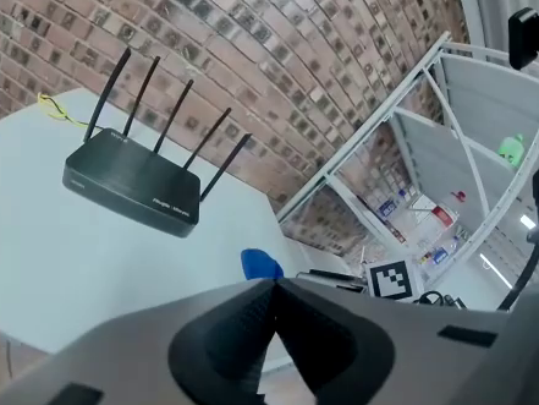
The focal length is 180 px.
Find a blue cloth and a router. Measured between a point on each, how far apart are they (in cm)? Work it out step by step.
Blue cloth: at (257, 263), depth ≈ 38.6 cm
Router: at (113, 171), depth ≈ 25.9 cm
Gap in the image plane ≈ 31.3 cm
Depth gap = 38.6 − 25.9 = 12.7 cm
Total distance = √(gap in the image plane² + depth gap²) = √(31.3² + 12.7²) = 33.8 cm
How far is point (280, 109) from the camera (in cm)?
65.7
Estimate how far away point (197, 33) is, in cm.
43.8
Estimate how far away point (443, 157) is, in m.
0.676
